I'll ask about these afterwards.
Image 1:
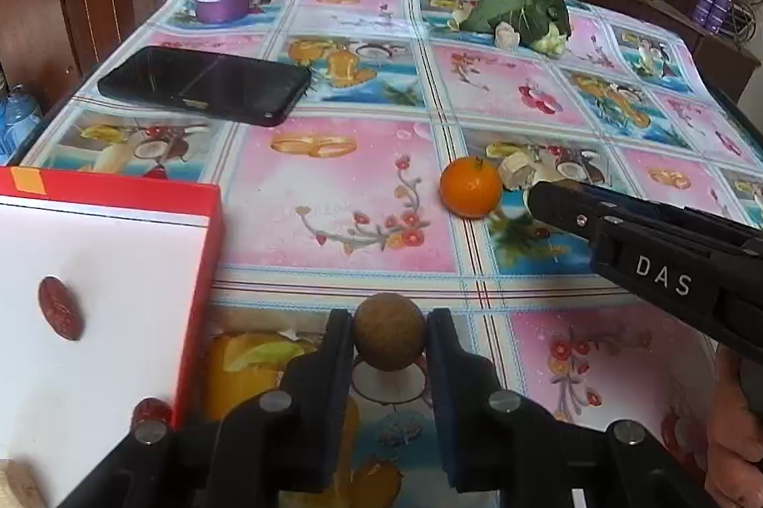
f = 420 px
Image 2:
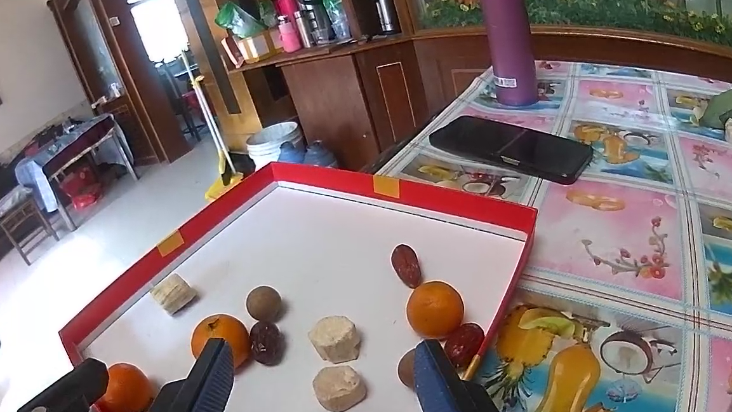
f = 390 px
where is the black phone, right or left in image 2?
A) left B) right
B)
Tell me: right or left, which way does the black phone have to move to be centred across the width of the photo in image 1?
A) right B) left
A)
